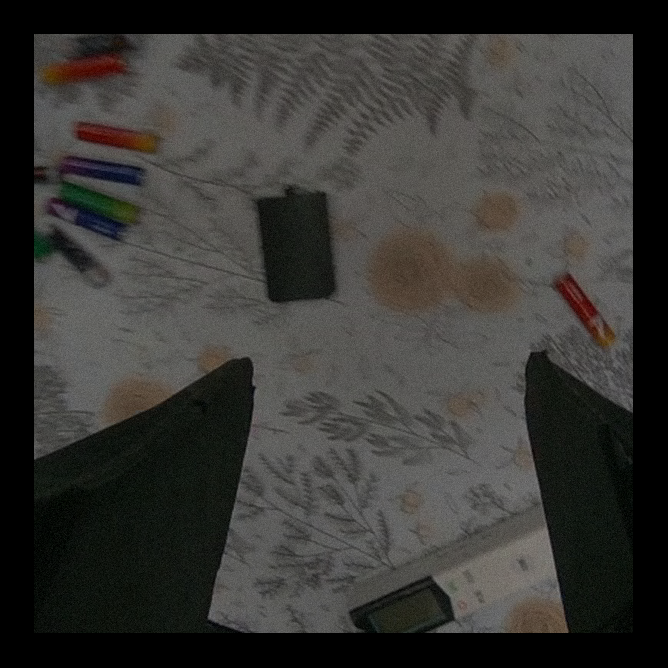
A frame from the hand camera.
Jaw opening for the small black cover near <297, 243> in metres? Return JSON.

{"value_m": 0.038}

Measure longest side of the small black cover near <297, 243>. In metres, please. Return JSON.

{"value_m": 0.061}

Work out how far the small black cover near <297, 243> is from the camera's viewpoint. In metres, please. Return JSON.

{"value_m": 0.319}

